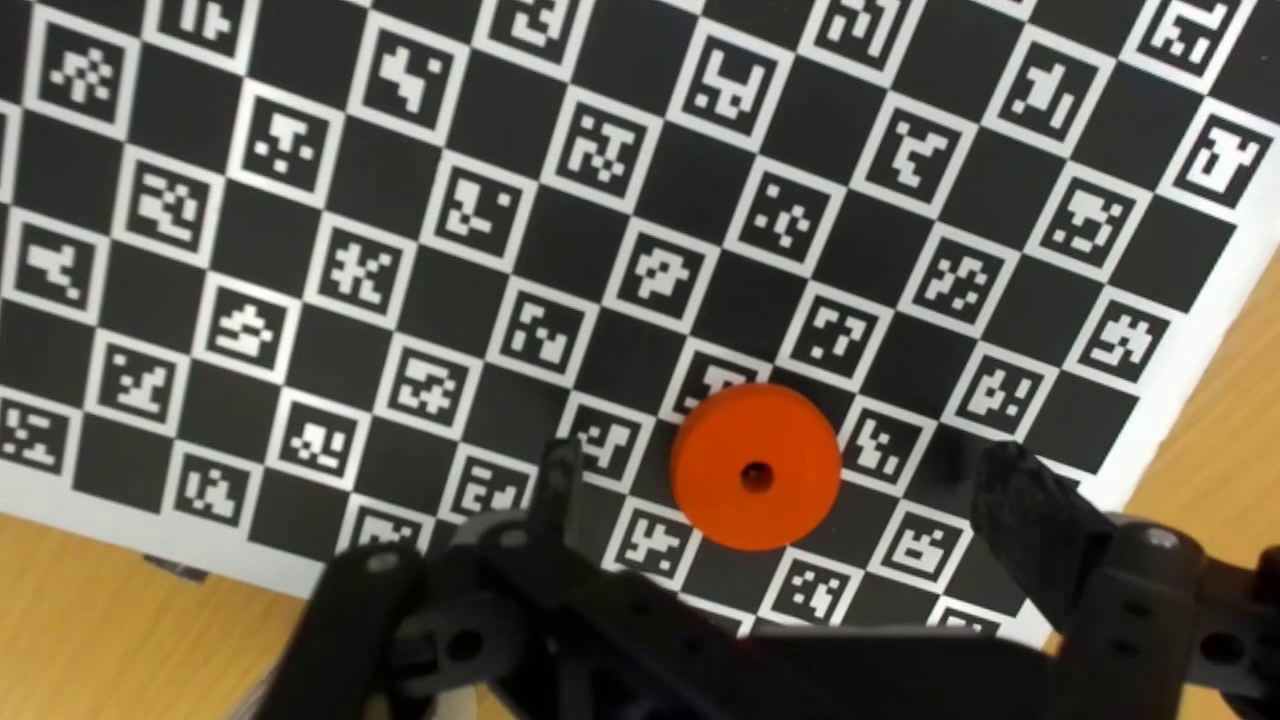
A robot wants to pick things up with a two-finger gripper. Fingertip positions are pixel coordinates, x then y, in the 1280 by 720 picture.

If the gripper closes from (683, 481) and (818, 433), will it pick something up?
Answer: No

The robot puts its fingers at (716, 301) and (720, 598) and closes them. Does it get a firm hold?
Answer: Yes

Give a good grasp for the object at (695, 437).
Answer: [[627, 502], [878, 411]]

